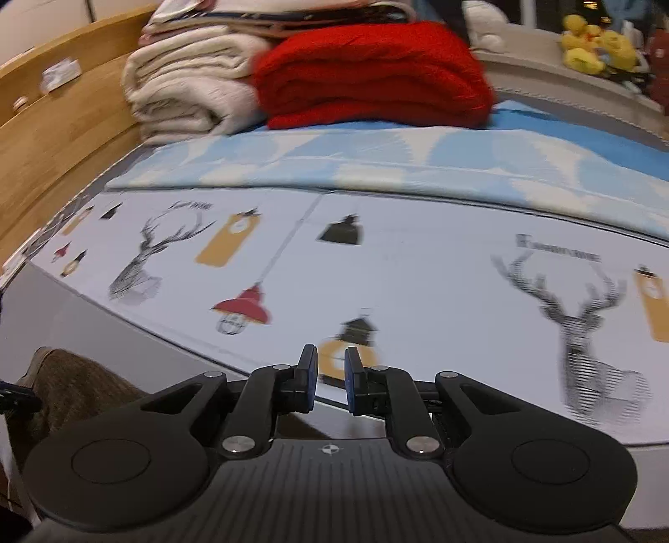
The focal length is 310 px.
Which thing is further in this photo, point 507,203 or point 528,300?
point 507,203

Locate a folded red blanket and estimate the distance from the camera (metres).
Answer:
(376,75), 0.566 metres

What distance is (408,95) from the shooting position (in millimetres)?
586

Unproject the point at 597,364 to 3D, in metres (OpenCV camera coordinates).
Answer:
(0.304, 0.094, 0.255)

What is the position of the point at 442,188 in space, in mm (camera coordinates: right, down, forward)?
(190, -163, 506)

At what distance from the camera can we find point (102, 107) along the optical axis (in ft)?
2.528

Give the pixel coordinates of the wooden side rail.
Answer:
[63,125]

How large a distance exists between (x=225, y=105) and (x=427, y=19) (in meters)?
0.599

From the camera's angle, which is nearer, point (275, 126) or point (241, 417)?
point (241, 417)

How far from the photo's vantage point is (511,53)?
0.775m

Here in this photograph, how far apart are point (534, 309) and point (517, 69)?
96.1 cm

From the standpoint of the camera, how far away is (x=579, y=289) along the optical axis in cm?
32.6

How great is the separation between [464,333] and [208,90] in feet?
2.835

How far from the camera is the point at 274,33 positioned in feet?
2.082

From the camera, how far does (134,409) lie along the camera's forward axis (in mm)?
62

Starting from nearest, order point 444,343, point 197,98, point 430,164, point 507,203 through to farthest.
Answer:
point 444,343
point 507,203
point 430,164
point 197,98

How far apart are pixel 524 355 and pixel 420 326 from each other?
0.125 meters

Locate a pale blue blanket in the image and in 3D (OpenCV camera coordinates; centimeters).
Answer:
(376, 163), at (9.0, -24.0, 60.2)

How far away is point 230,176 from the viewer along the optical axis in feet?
2.197

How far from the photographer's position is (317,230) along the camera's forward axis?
49.0cm
